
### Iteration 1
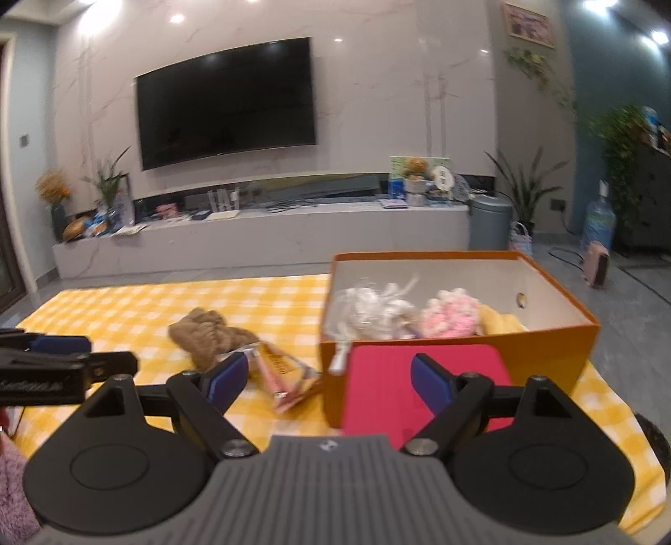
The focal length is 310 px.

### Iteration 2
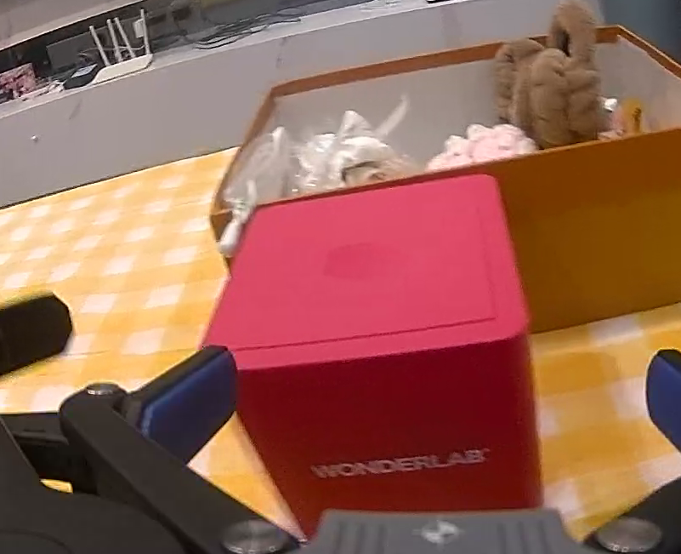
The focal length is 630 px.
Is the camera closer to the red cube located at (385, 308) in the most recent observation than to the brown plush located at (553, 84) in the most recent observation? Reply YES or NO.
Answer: YES
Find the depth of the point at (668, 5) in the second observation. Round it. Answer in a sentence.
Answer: The point at (668, 5) in the second observation has a depth from the camera of 5 feet.
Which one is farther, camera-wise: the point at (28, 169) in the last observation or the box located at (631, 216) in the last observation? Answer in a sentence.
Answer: As for the point at (28, 169) in the last observation and the box located at (631, 216) in the last observation, the farther away is the point at (28, 169) in the last observation.
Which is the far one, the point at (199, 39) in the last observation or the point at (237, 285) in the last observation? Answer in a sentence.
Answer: For the point at (199, 39) in the last observation versus the point at (237, 285) in the last observation, the deeper object is the point at (199, 39) in the last observation.
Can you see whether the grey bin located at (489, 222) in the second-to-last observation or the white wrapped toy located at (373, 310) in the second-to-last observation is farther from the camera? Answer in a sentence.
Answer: Comparing the white wrapped toy located at (373, 310) in the second-to-last observation and the grey bin located at (489, 222) in the second-to-last observation, the more distant object is the grey bin.
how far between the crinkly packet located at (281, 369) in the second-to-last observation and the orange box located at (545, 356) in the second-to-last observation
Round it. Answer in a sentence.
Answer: A straight line from the crinkly packet located at (281, 369) in the second-to-last observation to the orange box located at (545, 356) in the second-to-last observation would be 1 foot long.
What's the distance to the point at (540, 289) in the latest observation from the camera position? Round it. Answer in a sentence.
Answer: The z-distance from the camera to the point at (540, 289) in the latest observation is 1 foot.
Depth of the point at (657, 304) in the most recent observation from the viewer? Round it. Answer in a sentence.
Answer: Seen from the camera, the point at (657, 304) in the most recent observation lies at a depth of 1 foot.
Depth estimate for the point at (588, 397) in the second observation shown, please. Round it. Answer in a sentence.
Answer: The depth of the point at (588, 397) in the second observation shown is 1 foot.
